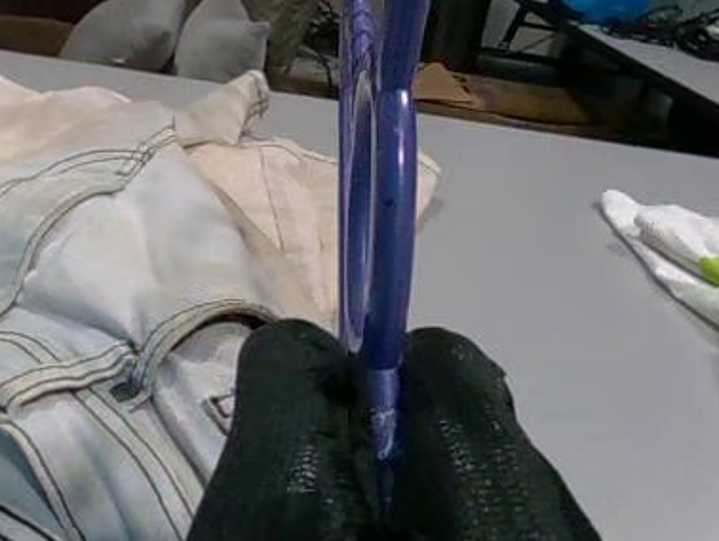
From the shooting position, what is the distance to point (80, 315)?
258 mm

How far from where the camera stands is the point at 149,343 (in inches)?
9.20

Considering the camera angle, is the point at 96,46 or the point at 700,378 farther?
the point at 96,46

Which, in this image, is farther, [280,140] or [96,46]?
[96,46]

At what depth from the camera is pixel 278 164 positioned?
0.462 meters

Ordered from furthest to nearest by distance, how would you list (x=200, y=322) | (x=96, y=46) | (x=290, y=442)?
(x=96, y=46)
(x=200, y=322)
(x=290, y=442)

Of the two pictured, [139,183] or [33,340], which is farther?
[139,183]

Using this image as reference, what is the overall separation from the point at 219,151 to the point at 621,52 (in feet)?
3.285

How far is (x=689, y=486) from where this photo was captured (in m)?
0.327

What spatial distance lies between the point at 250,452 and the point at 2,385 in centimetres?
16.7

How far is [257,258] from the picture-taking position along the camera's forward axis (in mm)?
309

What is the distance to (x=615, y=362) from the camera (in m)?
0.404

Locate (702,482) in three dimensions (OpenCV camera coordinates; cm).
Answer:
(14.2, 8.9, 33.2)

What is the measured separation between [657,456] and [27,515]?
25.8 centimetres

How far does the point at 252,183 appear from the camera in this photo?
0.428m

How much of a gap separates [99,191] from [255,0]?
3.915ft

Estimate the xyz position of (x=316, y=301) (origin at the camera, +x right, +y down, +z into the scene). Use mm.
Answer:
(-21, 15, 363)

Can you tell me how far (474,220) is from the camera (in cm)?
53.3

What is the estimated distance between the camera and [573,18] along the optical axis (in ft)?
4.783

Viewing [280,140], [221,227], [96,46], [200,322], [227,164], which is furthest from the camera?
[96,46]

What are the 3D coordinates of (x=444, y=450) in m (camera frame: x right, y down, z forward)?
(0.007, 0.016, 0.069)

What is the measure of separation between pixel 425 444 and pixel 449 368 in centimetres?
1.1
